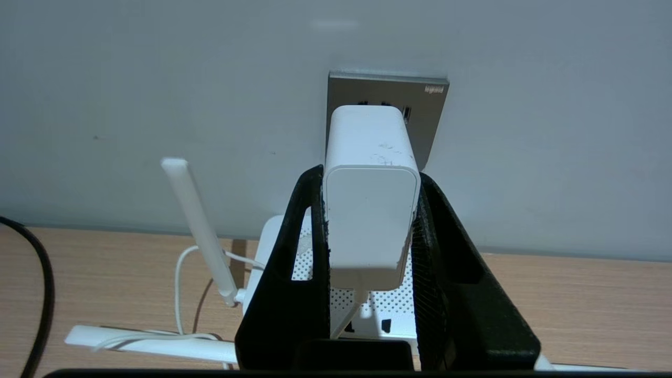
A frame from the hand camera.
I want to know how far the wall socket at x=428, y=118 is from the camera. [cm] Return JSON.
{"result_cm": 25.6}
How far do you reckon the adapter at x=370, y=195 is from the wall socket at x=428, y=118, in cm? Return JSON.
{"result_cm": 17.1}
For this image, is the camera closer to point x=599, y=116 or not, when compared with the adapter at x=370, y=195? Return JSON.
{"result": false}
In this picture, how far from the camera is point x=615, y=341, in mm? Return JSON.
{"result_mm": 290}
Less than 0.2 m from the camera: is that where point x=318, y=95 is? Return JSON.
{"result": false}
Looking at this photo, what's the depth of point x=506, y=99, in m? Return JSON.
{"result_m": 0.251}
